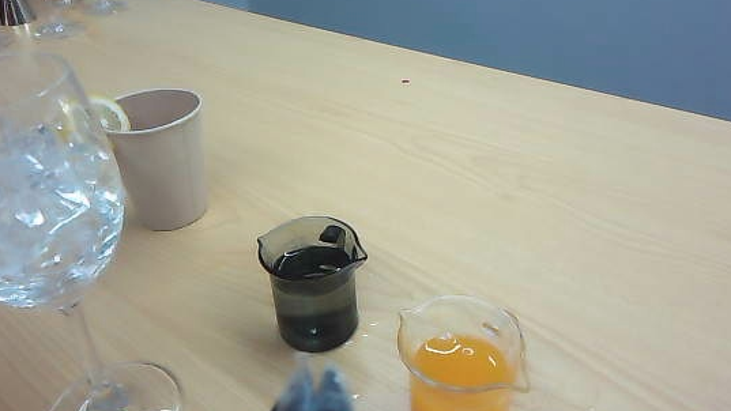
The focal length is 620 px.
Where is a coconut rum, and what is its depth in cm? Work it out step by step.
Position in the image: (316, 266)
Endpoints: (310, 247), (320, 350)
Apparent span = √((320 - 310)² + (350 - 247)²) = 103 px
Physical span ≈ 6.1 cm
Depth = focal length × physical span / apparent span = 620 × 6.1 / 103 = 36.7 cm
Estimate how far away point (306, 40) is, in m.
0.847
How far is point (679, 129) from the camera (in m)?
0.585
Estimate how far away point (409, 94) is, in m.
0.681
